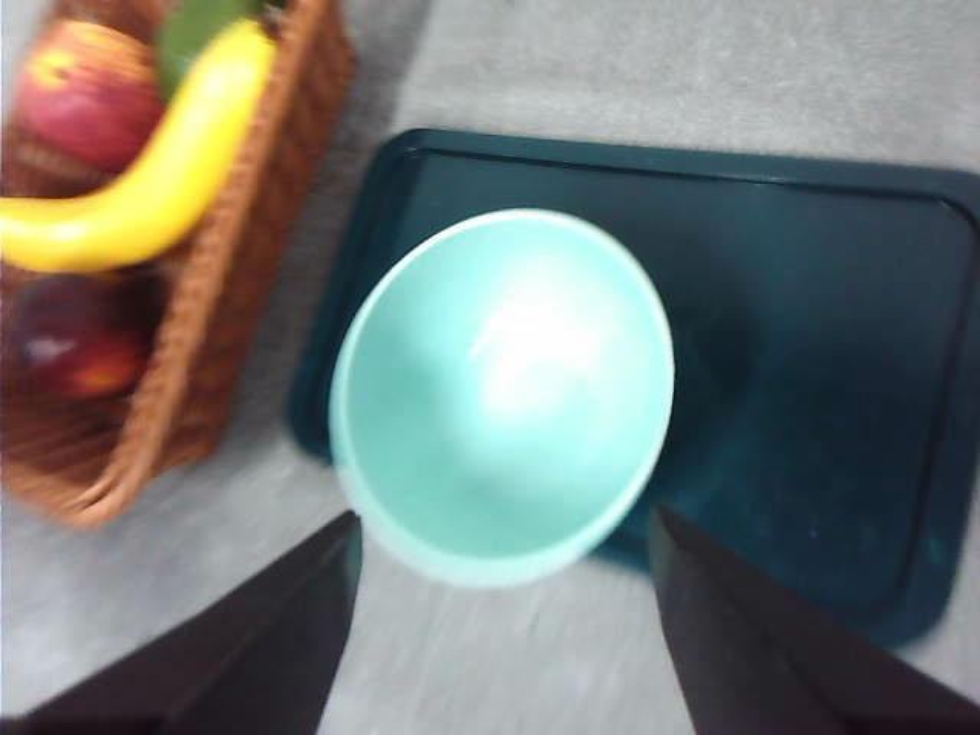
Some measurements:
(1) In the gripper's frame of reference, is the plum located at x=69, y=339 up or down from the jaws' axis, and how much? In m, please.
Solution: Down: 0.028 m.
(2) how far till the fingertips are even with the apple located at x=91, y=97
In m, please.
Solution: Around 0.255 m.
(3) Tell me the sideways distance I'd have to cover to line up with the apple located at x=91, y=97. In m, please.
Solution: Left: 0.199 m.
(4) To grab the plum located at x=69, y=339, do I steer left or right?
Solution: Left.
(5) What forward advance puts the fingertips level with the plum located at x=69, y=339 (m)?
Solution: Around 0.188 m.
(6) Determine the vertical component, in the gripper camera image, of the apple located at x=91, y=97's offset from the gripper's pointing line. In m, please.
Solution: Up: 0.072 m.
